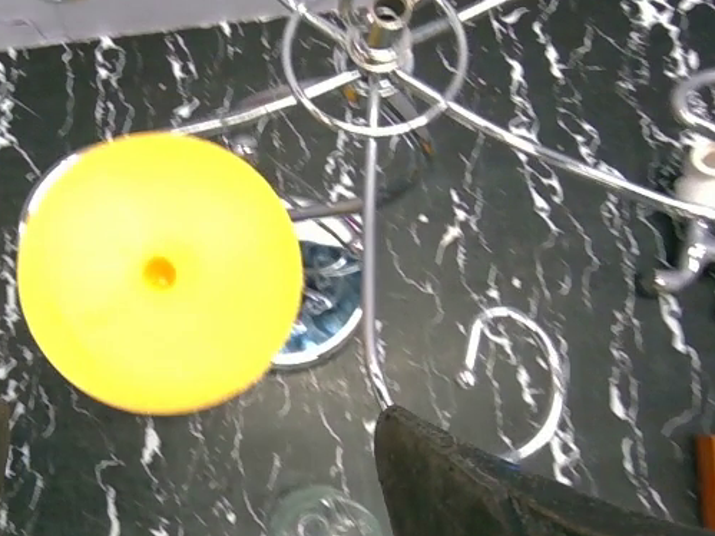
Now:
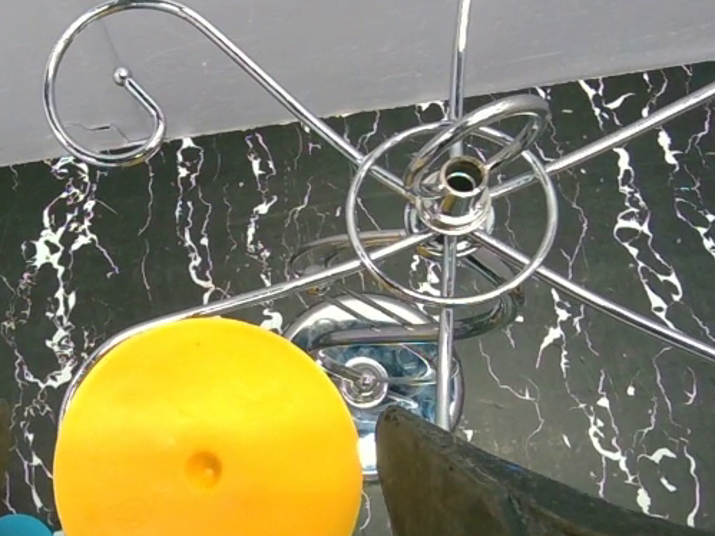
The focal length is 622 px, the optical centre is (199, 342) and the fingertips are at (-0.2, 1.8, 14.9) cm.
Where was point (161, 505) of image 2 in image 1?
[122, 305]
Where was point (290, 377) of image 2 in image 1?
[239, 187]
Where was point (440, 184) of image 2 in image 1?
[369, 13]
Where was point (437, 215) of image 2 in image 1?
[365, 50]
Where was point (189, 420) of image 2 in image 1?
[146, 229]
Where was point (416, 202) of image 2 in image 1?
[345, 41]
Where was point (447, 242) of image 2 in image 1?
[372, 82]
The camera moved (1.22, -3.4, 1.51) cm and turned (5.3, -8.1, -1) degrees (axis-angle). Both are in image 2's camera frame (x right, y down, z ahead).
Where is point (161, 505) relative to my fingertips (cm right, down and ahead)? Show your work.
Match in image 1: (122, 305)
Lens distortion: small
With the camera's turn undone = (122, 305) rotated by (-5.3, 8.1, 1) degrees = (211, 362)
Disparity in y = 362 - 505 = -143 px
Pixels from centre = 362 - 342 = 20 px
Depth = (focal length * move down - pixels from centre * move ahead) / disparity = (622 * (-3.4) - 20 * 1.51) / (-143) = (-2114.8 - 30.2) / (-143) = -2145 / (-143) = 15.0 cm
Right of the camera = (x - centre x) * depth / focal length = (161 - 199) * 15.0 / 622 = -0.9 cm
Down from the camera = (y - centre y) * depth / focal length = (505 - 342) * 15.0 / 622 = 3.9 cm
From the fingertips = (right, down, depth) - fingertips = (-0.9, 3.9, 15.0) - (-0.2, 1.8, 14.9) = (-0.7, 2.1, 0.1) cm
If I closed now, would that point be between the fingertips? maybe
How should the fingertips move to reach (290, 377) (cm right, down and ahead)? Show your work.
Match in image 1: (239, 187)
Lens distortion: small
With the camera's turn undone = (239, 187) rotated by (-5.3, 8.1, 1) degrees = (329, 246)
Disparity in y = 246 - 377 = -131 px
Pixels from centre = 246 - 342 = -96 px
Depth = (focal length * move down - pixels from centre * move ahead) / disparity = (622 * (-3.4) - (-96) * 1.51) / (-131) = (-2114.8 - (-144.96)) / (-131) = -1969.84 / (-131) = 15.0 cm
Right of the camera = (x - centre x) * depth / focal length = (290 - 199) * 15.0 / 622 = 2.2 cm
Down from the camera = (y - centre y) * depth / focal length = (377 - 342) * 15.0 / 622 = 0.8 cm
From the fingertips = (right, down, depth) - fingertips = (2.2, 0.8, 15.0) - (-0.2, 1.8, 14.9) = (2.4, -1.0, 0.1) cm
If I closed now, would that point be between the fingertips? maybe
